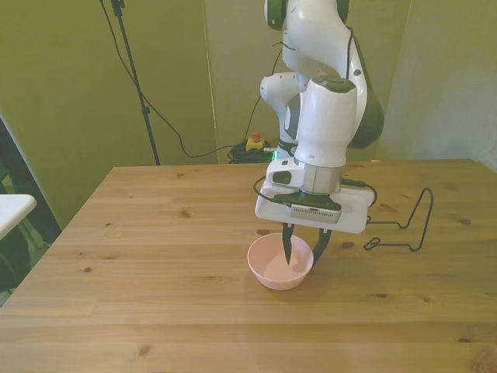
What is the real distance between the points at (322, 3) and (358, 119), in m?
0.261
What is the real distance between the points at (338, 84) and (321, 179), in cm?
14.4
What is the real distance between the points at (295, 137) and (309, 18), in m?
0.259
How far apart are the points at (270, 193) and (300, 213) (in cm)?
6.3
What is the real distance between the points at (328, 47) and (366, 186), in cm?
30.0
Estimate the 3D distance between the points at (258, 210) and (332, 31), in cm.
38.2
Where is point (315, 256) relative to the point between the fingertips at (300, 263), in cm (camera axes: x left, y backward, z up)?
-2.4, 2.6, 2.1
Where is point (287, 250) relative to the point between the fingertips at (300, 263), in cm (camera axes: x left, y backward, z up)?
2.9, 1.9, 3.0
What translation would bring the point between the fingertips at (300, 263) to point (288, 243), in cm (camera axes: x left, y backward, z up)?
2.8, 2.6, 4.5
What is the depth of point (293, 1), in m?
0.631
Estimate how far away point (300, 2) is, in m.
0.617
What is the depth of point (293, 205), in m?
0.544
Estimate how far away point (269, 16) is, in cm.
77.0
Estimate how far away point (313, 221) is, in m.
0.549
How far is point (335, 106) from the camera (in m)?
0.446
